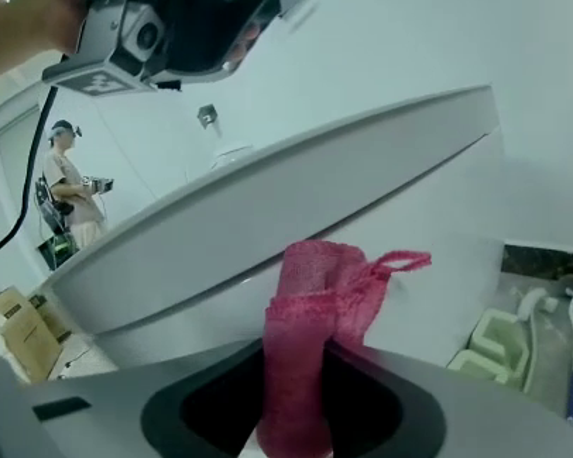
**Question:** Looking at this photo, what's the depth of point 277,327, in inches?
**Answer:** Estimated at 3.5 inches.

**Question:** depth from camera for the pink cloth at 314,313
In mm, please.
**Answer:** Roughly 88 millimeters from the viewpoint.

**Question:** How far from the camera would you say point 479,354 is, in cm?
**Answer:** About 24.7 centimeters from the camera.

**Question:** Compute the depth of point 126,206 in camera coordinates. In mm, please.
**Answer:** Looks like 2051 millimeters.

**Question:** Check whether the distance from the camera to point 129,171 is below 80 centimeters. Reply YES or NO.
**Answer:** NO

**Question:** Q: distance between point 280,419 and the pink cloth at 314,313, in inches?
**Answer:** Approximately 2.3 inches.

